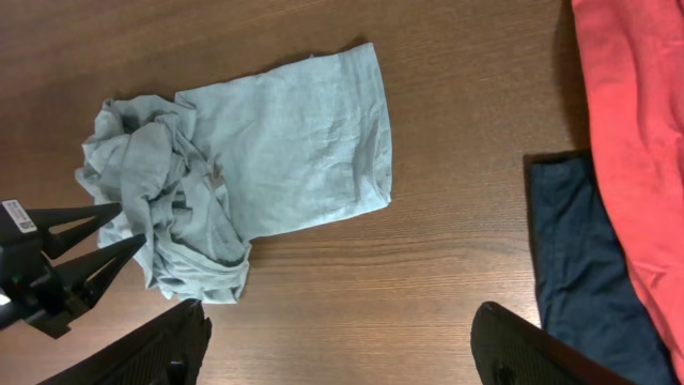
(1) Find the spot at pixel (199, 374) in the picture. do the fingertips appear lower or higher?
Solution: In the picture, the fingertips appear higher than the spot at pixel (199, 374).
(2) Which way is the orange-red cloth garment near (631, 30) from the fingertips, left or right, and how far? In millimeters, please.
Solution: Around 218 mm right.
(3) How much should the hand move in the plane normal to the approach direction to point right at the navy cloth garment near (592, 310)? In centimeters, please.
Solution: The gripper should go 23.0 cm right and 15.7 cm down.
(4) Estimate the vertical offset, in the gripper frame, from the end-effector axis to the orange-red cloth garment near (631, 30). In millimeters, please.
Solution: You'd move 74 mm up.
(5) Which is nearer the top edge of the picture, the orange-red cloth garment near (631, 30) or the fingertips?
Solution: The orange-red cloth garment near (631, 30) is nearer the top of the picture than the fingertips.
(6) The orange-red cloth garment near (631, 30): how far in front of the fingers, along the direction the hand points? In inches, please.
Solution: About 8.5 in.
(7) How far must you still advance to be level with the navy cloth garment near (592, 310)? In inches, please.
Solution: It's 6.7 in.
